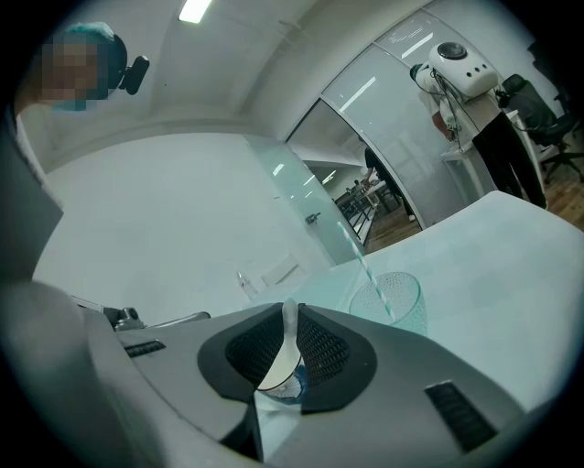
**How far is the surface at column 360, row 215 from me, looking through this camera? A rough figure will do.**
Approx. 3.56 m

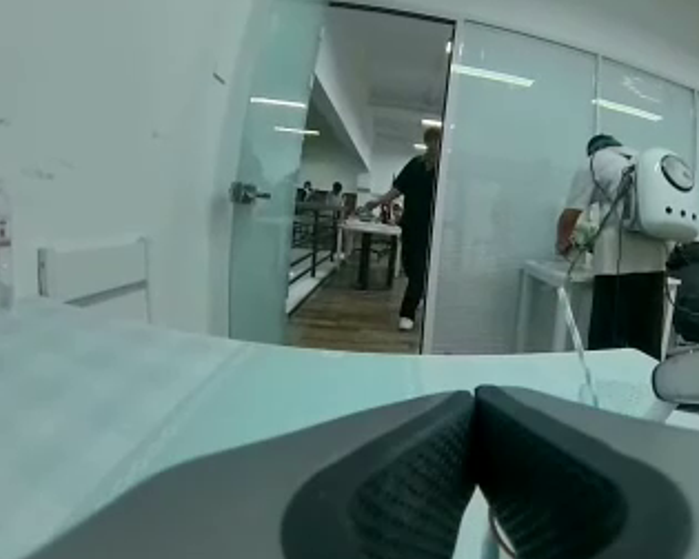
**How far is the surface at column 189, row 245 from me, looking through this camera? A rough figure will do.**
Approx. 1.19 m

